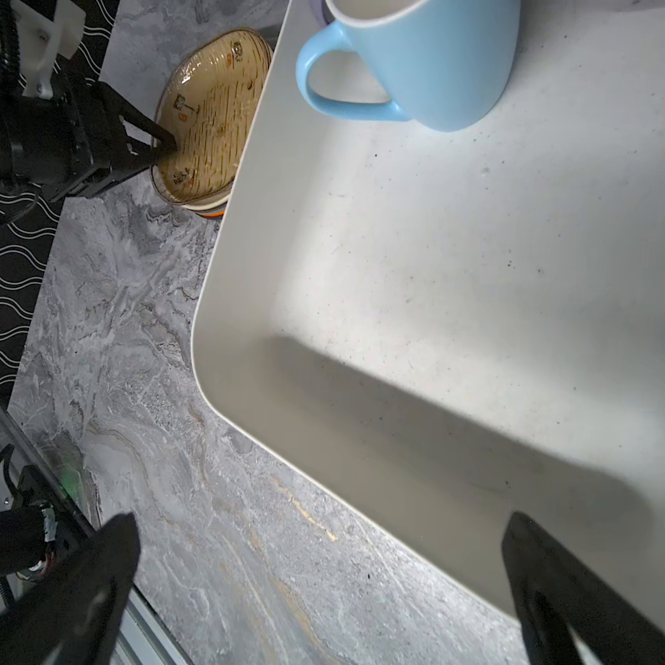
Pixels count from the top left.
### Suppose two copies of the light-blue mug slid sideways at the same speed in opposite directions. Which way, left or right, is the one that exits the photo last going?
left

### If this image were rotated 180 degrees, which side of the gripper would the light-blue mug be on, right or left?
left

